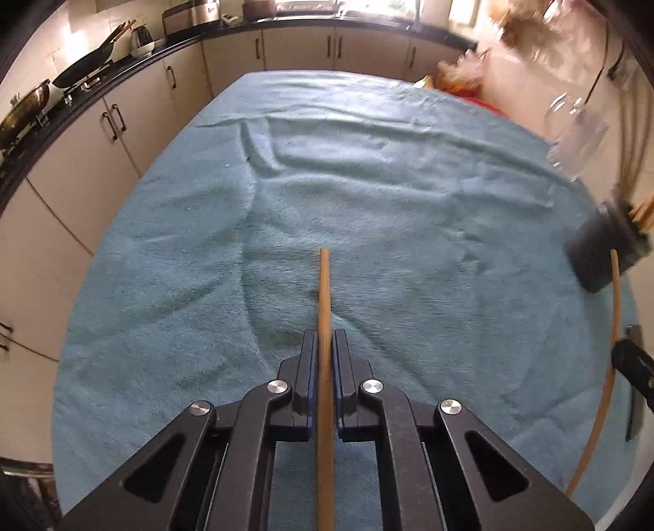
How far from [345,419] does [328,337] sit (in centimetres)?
5.3

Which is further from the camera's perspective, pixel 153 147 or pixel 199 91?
pixel 199 91

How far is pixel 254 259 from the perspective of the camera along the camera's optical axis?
0.154 metres

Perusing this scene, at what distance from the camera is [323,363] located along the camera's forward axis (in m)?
0.105

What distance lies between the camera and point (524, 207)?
0.661 feet

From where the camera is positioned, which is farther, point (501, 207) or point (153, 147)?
point (153, 147)

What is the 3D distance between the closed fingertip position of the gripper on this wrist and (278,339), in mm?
25

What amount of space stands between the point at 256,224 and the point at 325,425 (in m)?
0.134

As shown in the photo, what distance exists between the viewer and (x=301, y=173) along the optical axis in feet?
0.641

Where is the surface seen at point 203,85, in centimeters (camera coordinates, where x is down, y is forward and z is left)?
(-105.1, 99.7, 68.5)

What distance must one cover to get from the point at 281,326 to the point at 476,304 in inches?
5.02

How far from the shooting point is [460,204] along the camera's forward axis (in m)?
0.191

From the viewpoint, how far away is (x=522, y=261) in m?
0.167

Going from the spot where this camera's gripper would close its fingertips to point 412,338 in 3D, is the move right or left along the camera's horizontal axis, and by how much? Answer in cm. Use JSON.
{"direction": "right", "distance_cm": 5.1}

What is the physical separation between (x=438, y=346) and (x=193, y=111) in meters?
1.474

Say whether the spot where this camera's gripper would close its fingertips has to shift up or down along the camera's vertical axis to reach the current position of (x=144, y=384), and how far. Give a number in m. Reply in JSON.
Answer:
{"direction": "down", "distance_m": 0.032}

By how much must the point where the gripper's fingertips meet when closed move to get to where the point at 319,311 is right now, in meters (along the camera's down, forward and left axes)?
(-0.014, 0.001, 0.002)

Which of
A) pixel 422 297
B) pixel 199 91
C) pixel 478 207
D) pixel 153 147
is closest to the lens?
pixel 422 297

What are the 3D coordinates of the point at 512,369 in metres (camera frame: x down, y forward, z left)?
(0.065, 0.124, -0.126)

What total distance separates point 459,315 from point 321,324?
0.293 feet

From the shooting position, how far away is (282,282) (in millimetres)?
148

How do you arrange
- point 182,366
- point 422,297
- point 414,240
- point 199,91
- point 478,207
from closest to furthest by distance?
point 182,366
point 422,297
point 414,240
point 478,207
point 199,91

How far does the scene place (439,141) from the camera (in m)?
0.241

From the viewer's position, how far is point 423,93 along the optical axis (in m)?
0.325

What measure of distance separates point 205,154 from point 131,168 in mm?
864

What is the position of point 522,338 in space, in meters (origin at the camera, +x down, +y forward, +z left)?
(0.048, 0.135, -0.143)
